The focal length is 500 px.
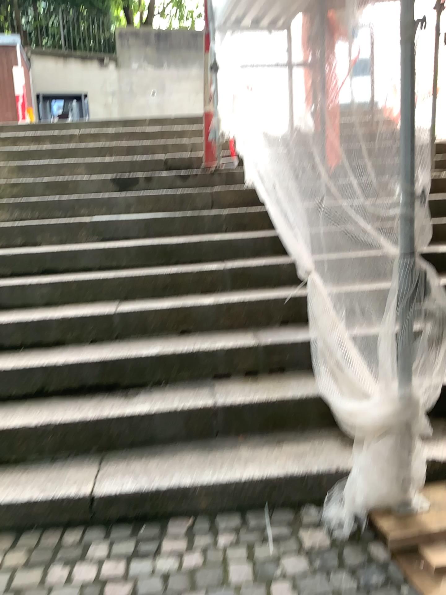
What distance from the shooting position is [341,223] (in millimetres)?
2438

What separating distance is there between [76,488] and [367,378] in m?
1.32

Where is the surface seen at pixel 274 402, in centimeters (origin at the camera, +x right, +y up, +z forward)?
(25, -54, 239)

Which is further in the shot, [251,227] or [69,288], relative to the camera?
[251,227]

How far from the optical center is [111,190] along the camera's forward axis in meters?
4.13

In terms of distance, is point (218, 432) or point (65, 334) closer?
point (218, 432)

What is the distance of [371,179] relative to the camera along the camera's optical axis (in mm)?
2016

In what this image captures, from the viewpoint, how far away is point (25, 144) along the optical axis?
16.1ft

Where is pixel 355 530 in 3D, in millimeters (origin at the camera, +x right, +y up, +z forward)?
(490, -878, 1820)

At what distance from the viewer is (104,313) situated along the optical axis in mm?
2943

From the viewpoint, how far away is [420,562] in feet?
5.48

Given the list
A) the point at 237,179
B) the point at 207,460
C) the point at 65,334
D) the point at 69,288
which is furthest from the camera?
the point at 237,179

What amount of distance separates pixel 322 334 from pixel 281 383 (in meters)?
0.36

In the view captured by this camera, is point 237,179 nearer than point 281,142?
No

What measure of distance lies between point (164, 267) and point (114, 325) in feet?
2.01

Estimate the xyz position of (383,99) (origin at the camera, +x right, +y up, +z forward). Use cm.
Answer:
(58, 69, 180)

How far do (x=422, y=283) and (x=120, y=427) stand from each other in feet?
4.84

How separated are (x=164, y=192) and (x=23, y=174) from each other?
129 centimetres

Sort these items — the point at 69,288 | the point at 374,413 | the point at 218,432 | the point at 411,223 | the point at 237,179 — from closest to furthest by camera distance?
the point at 411,223 → the point at 374,413 → the point at 218,432 → the point at 69,288 → the point at 237,179

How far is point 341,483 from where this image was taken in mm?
2020

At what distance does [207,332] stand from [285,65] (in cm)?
172

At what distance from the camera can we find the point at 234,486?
1993mm

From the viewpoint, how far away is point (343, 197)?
7.82 ft
